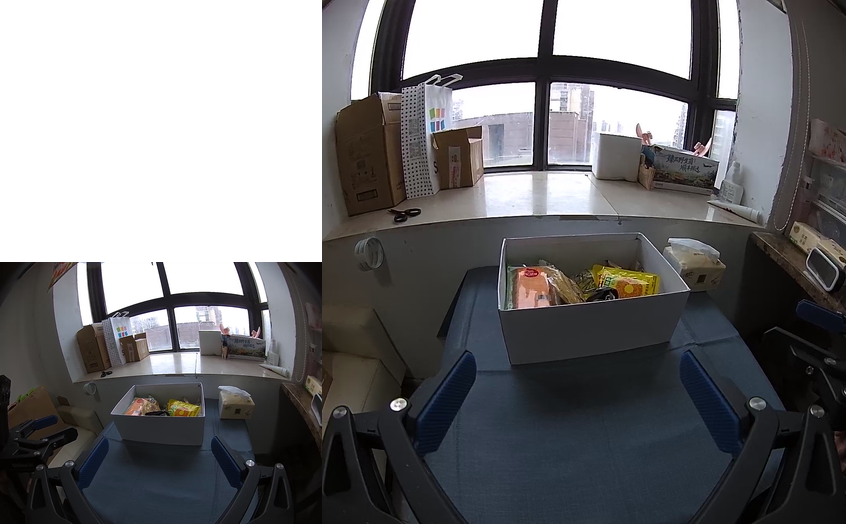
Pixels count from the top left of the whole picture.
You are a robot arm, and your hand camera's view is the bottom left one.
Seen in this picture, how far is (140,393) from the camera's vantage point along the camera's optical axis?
1.808ft

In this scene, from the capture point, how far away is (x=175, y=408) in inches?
16.66

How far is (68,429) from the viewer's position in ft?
0.394

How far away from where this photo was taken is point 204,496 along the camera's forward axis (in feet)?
0.728

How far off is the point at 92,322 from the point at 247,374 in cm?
140.5

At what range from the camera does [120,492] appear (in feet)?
0.850

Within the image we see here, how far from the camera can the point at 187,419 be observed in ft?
1.028

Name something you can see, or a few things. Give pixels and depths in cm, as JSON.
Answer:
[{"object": "tissue pack", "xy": [235, 406], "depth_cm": 38.7}, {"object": "orange pack", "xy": [134, 408], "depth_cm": 44.7}, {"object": "yellow pack", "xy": [183, 410], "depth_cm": 40.3}, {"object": "white cardboard box", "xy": [161, 430], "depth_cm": 35.7}]

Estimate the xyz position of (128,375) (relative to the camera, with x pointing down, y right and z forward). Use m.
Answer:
(-0.147, -0.164, 0.659)

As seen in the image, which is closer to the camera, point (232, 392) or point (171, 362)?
point (232, 392)

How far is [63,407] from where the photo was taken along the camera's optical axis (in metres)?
1.025

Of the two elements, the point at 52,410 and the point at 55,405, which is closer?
the point at 52,410

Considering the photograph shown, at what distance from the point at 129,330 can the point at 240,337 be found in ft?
2.987

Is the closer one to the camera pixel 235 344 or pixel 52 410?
pixel 235 344

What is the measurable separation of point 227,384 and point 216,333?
0.430 meters

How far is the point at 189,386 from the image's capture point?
47.8cm

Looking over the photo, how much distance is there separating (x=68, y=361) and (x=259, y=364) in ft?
4.425

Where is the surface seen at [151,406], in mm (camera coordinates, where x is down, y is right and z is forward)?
(18, -25, 449)
